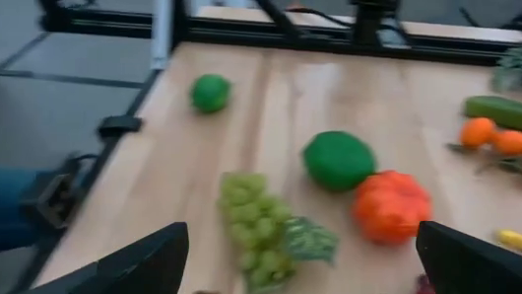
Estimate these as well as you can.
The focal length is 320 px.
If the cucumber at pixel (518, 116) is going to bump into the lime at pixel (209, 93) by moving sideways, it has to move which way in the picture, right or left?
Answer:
left
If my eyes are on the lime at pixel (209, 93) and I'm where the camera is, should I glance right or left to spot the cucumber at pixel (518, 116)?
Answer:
right
